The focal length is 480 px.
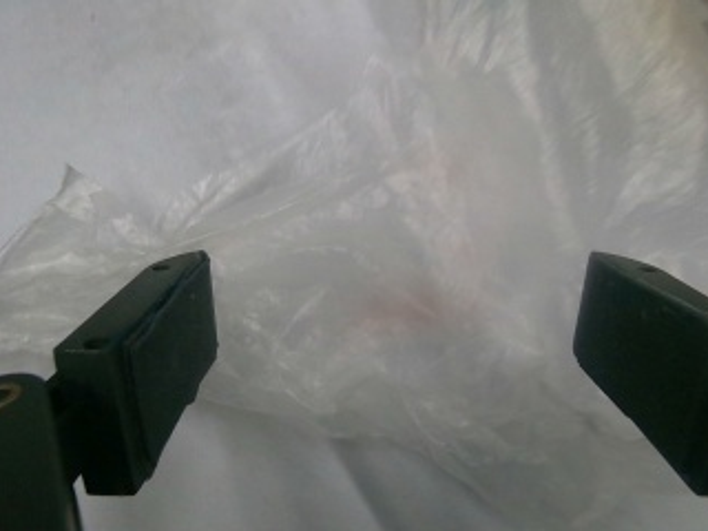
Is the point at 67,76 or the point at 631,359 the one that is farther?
the point at 67,76

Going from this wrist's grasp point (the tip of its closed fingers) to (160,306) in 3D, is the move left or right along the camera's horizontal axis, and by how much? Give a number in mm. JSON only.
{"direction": "left", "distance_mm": 41}

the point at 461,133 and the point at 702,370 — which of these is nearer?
the point at 702,370

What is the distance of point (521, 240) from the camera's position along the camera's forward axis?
141 mm

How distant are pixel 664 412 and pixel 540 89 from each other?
121 mm

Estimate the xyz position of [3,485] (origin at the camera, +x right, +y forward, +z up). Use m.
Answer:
(-0.036, 0.049, -0.023)

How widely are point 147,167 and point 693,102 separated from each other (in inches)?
7.27

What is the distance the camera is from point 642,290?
0.266 feet

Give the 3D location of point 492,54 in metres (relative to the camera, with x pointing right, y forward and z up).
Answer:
(0.049, 0.168, 0.074)

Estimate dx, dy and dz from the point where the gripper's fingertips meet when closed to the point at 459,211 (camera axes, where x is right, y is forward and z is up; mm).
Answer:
(21, 29, 22)

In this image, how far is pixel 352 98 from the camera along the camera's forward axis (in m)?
0.153

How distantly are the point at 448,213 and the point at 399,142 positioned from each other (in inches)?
1.05

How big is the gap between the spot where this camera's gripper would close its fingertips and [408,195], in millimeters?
40

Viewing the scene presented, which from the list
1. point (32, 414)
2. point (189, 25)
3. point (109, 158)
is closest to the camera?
point (32, 414)

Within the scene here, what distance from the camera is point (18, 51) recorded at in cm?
14.8

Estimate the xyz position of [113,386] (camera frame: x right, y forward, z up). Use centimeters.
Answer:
(-3.2, 6.4, -1.6)

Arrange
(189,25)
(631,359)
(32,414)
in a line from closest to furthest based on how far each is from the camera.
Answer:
1. (32,414)
2. (631,359)
3. (189,25)

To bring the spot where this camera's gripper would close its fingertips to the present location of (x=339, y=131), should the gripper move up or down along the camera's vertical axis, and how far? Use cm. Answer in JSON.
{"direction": "up", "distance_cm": 4.7}

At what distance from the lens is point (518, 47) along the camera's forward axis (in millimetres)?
171

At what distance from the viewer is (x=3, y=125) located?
0.136 meters

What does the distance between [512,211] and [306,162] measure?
6.3 cm

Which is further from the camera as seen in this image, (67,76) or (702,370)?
(67,76)

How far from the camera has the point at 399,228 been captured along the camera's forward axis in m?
0.140

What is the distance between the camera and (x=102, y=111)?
143mm

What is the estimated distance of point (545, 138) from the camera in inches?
6.03

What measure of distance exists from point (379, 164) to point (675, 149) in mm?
100

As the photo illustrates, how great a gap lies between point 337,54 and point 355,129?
0.105 feet
